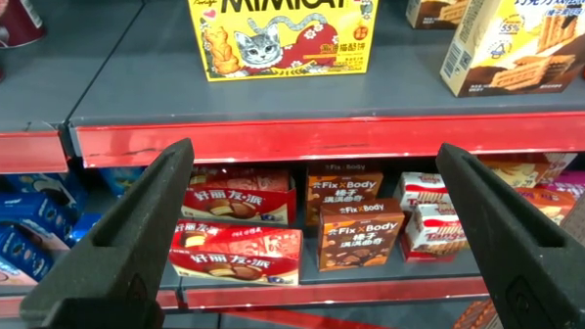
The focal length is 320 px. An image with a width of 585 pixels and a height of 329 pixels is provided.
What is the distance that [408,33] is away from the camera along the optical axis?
0.460m

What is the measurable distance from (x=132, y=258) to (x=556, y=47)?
0.400 meters

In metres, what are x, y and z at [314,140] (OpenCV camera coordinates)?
(0.023, -0.025, 0.335)

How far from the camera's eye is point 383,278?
725mm

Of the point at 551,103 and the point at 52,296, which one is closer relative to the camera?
the point at 52,296

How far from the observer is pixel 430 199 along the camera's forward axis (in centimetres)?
66.9

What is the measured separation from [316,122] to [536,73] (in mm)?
238

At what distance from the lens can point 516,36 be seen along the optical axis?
295 millimetres

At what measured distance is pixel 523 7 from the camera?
0.274 m

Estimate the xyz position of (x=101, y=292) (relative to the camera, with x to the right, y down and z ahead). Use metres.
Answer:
(-0.038, 0.025, 0.064)

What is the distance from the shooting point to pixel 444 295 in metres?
0.779

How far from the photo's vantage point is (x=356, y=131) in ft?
1.100

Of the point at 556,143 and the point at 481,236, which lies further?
the point at 556,143

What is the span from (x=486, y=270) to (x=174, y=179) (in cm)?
9.9

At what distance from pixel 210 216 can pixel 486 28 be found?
0.571m

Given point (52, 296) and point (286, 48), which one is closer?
point (52, 296)

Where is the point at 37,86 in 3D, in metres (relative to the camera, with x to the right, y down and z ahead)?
(-0.274, -0.084, 0.342)

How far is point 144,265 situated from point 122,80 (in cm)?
33.4

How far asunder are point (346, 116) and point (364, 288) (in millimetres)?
535

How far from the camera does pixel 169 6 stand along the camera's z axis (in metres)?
0.492

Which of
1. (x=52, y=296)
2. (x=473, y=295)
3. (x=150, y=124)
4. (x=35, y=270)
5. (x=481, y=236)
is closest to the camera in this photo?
(x=52, y=296)

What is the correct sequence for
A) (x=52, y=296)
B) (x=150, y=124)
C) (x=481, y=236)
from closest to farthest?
(x=52, y=296), (x=481, y=236), (x=150, y=124)

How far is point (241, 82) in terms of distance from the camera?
1.165 feet
